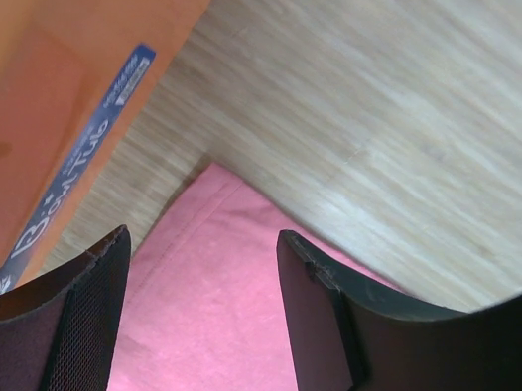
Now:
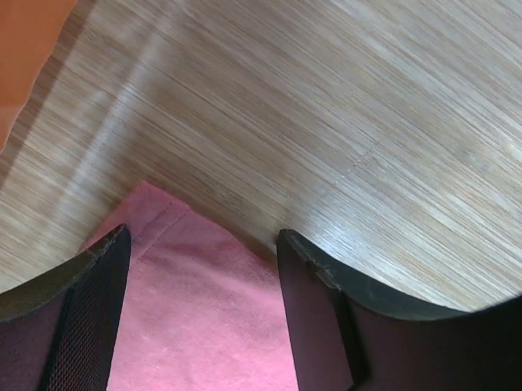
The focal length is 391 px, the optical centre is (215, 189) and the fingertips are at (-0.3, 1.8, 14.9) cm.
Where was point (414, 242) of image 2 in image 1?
[396, 210]
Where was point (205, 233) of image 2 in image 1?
[252, 201]
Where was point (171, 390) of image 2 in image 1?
[221, 324]
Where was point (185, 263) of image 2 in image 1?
[237, 223]
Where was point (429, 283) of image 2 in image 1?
[407, 240]
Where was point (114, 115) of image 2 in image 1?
[194, 120]
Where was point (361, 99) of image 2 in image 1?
[356, 110]
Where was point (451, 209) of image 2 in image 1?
[419, 187]
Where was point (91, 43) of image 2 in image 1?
[183, 73]
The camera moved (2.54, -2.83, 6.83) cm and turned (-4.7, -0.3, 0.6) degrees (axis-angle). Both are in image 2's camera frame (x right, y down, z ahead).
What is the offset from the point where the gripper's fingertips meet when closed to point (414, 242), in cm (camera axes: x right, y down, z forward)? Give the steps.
In image 1: (396, 210)
Lens distortion: small
Corrected for the turn = (396, 210) rotated by (4.7, 0.3, -0.6) degrees = (398, 176)
Shift in y = 176 - 242 = -66 px
Pixels from centre = 176 - 189 = -13 px
Depth = (focal length * move down - pixels from centre * move ahead) / shift = (391 * (-2.83) - (-13) * 6.83) / (-66) = (-1106.53 - (-88.79)) / (-66) = -1017.74 / (-66) = 15.4 cm
Right of the camera = (x - centre x) * depth / focal length = (414 - 215) * 15.4 / 391 = 7.8 cm
Down from the camera = (y - centre y) * depth / focal length = (242 - 189) * 15.4 / 391 = 2.1 cm
From the fingertips = (right, down, depth) - fingertips = (7.8, 2.1, 15.4) - (-0.3, 1.8, 14.9) = (8.1, 0.3, 0.5) cm
Would closing now pinch that exact spot? no
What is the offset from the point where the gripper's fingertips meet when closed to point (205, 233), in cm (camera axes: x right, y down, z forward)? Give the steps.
In image 1: (252, 201)
Lens distortion: small
Corrected for the turn = (252, 201) rotated by (4.7, 0.3, -0.6) degrees = (254, 169)
Shift in y = 169 - 233 = -64 px
Pixels from centre = 169 - 189 = -20 px
Depth = (focal length * move down - pixels from centre * move ahead) / shift = (391 * (-2.83) - (-20) * 6.83) / (-64) = (-1106.53 - (-136.6)) / (-64) = -969.93 / (-64) = 15.2 cm
Right of the camera = (x - centre x) * depth / focal length = (205 - 215) * 15.2 / 391 = -0.4 cm
Down from the camera = (y - centre y) * depth / focal length = (233 - 189) * 15.2 / 391 = 1.7 cm
From the fingertips = (right, down, depth) - fingertips = (-0.4, 1.7, 15.2) - (-0.3, 1.8, 14.9) = (-0.1, -0.1, 0.3) cm
Would closing now pinch that exact spot? yes
